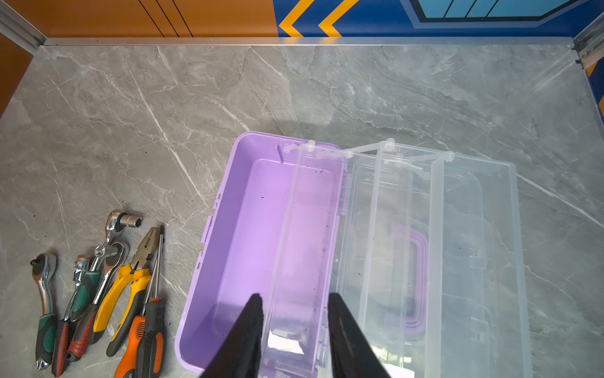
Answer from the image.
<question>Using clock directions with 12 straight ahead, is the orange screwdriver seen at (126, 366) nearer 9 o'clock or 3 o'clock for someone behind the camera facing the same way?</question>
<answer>9 o'clock</answer>
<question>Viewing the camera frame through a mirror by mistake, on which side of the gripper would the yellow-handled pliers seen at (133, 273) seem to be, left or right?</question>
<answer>right</answer>
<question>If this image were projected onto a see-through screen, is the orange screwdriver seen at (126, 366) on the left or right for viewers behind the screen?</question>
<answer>right</answer>
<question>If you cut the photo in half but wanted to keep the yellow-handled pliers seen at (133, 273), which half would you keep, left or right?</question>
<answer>left</answer>
